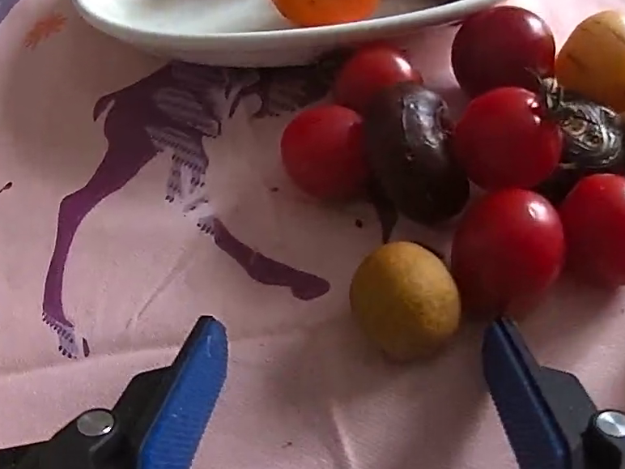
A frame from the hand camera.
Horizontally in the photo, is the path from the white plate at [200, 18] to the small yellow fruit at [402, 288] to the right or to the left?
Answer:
right
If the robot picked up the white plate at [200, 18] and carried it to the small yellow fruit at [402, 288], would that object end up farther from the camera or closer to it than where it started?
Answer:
closer
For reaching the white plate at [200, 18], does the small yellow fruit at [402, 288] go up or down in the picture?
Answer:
up
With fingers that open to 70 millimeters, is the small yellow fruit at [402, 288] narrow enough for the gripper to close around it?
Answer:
yes
